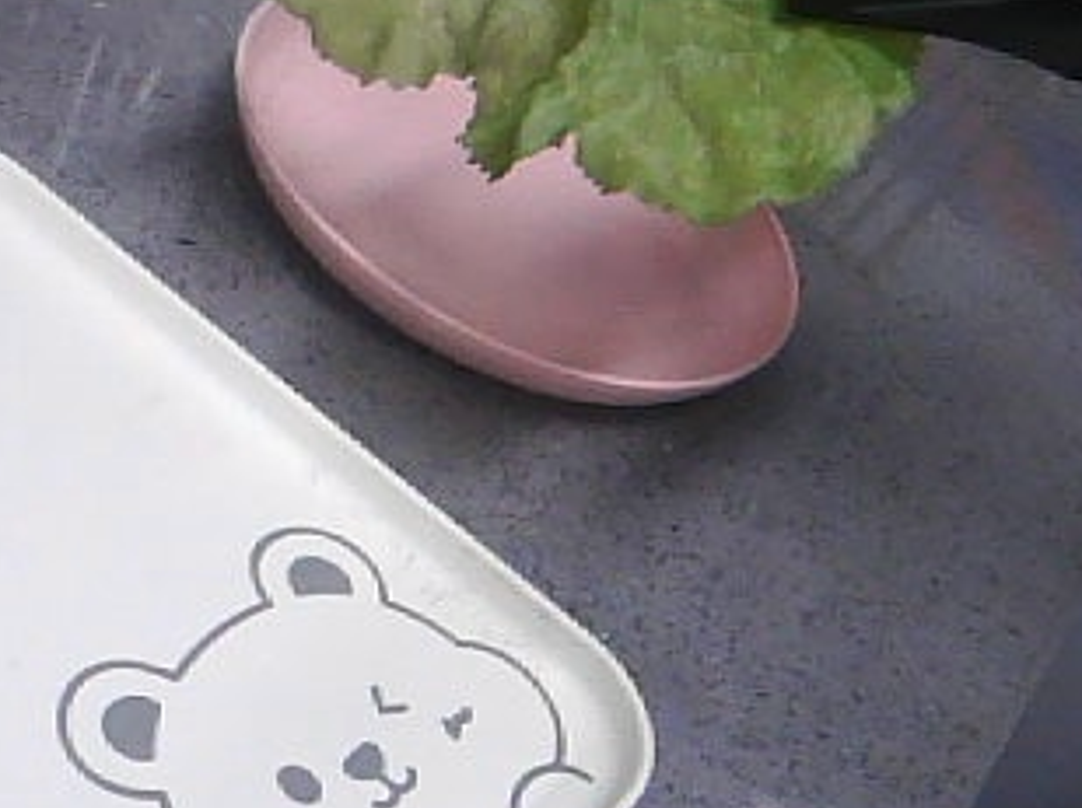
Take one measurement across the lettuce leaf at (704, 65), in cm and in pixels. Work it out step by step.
Real size ≈ 13.9 cm
Endpoints: (340, 63), (911, 67)
Size in pixels = sqrt((911 - 340)^2 + (67 - 63)^2) = 571 px
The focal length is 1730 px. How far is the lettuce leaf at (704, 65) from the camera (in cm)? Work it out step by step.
Distance = focal length * real size / size in pixels = 1730 * 13.9 / 571 = 42.1 cm
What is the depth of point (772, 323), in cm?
55.1
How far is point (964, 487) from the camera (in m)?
0.577
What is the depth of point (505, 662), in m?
0.427
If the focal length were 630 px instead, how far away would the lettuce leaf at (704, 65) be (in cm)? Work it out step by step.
Distance = focal length * real size / size in pixels = 630 * 13.9 / 571 = 15.3 cm
